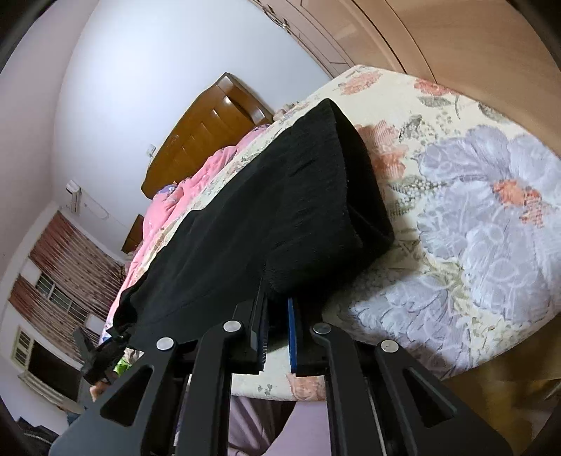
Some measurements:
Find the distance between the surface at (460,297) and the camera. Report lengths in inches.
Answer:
2.7 inches
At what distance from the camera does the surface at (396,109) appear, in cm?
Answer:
17.8 centimeters
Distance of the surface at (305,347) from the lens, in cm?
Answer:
7.1 centimeters
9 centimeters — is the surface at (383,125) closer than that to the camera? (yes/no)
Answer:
No
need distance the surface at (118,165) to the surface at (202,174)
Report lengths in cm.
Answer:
161.9 centimeters
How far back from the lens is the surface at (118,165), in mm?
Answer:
2146 millimeters
